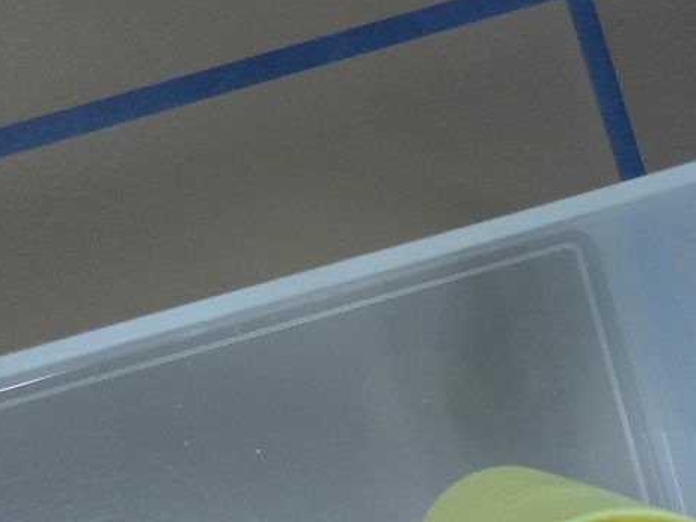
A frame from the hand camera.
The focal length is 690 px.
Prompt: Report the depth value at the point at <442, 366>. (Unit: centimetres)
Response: About 25.1 centimetres

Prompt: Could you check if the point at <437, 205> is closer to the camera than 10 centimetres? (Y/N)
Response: N

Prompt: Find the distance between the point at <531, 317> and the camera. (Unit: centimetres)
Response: About 25.3 centimetres

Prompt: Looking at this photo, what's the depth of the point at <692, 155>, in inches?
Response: About 10.2 inches

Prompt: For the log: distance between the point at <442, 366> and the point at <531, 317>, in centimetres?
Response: About 3.8 centimetres

